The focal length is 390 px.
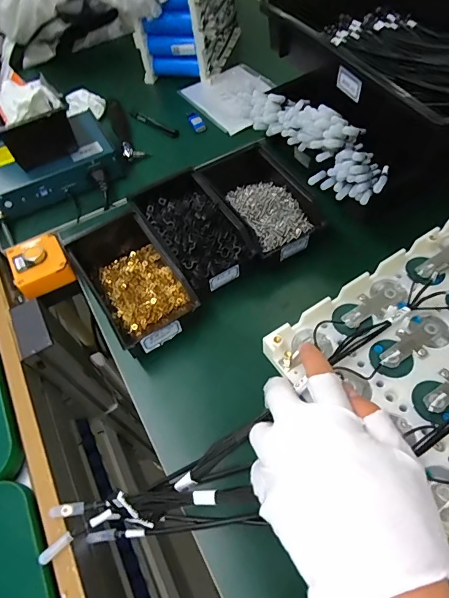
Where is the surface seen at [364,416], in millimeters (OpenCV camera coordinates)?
(89, 75, 249)

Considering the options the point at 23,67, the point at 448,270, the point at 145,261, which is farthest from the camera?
the point at 23,67

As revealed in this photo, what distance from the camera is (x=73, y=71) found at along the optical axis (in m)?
0.95

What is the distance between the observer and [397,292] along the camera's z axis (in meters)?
0.33

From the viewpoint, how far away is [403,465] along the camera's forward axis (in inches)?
8.76

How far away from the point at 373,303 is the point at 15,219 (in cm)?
55.9

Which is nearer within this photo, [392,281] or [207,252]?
[392,281]

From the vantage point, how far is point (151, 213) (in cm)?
54.9

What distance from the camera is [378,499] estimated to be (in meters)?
0.20

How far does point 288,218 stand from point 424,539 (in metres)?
0.41

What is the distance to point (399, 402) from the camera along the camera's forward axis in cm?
28.6

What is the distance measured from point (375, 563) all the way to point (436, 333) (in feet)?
0.60

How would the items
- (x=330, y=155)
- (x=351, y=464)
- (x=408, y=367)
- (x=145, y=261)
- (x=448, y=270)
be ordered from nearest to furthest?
(x=351, y=464), (x=408, y=367), (x=448, y=270), (x=330, y=155), (x=145, y=261)

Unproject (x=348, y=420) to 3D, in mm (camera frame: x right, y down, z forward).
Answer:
(74, 73, 236)

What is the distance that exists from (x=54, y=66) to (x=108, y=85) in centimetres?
17.9

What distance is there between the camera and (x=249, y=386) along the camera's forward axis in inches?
18.83

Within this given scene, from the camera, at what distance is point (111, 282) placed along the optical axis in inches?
21.13

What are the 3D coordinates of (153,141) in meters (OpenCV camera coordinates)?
(-0.133, -0.298, 0.741)

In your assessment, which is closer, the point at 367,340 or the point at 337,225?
the point at 367,340

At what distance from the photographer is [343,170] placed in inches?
18.52

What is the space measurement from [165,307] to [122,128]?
0.43m

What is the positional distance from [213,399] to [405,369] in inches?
9.35

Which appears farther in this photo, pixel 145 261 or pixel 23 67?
pixel 23 67
